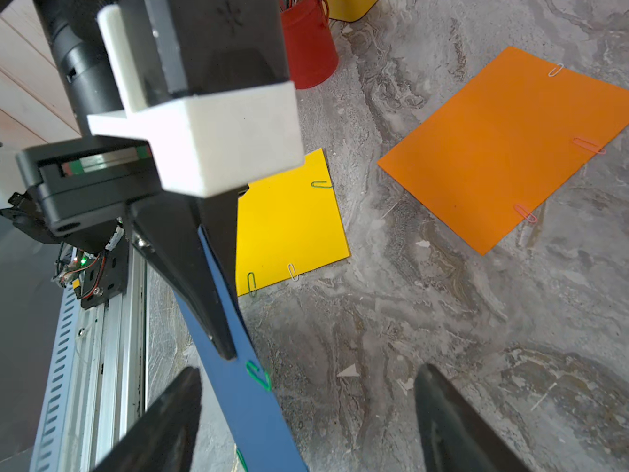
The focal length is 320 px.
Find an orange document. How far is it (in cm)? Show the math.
Pixel: (530, 119)
Edge pixels: (433, 213), (574, 72)
Size in pixels = sqrt((574 - 433)^2 + (213 - 72)^2) = 199 px
Physical size ≈ 21.4 cm
Distance = focal length * physical size / size in pixels = 320 * 21.4 / 199 = 34.4 cm
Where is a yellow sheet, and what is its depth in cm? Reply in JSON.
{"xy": [289, 216], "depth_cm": 39.2}
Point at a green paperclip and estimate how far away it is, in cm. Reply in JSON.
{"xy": [254, 369], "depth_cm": 14.4}
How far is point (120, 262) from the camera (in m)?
0.453
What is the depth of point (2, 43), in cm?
53.8
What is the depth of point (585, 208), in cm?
27.5
